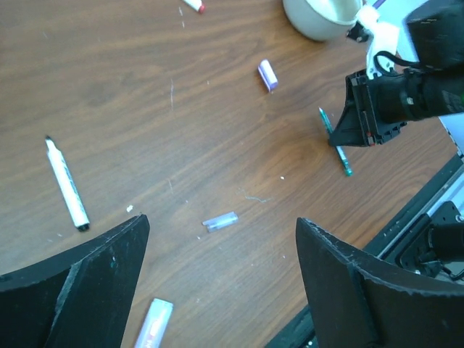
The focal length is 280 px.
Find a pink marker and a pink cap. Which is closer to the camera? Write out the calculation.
Pink marker: pixel (153, 324), depth ≈ 29.2 cm
Pink cap: pixel (267, 75), depth ≈ 43.0 cm
Compare the depths: 29.2 < 43.0
Closer to the camera: pink marker
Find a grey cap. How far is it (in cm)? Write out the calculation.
Location: (219, 220)
Opposite edges: (206, 227), (237, 216)
Span in pixels = √((237 - 206)² + (227 - 216)²) = 33 px
Real span ≈ 4.3 cm
Distance from the camera = focal length · real span / span in pixels = 280 · 4.3 / 33 = 36.5 cm
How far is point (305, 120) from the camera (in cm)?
46.1
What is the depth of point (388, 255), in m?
0.457
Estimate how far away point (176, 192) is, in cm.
35.0
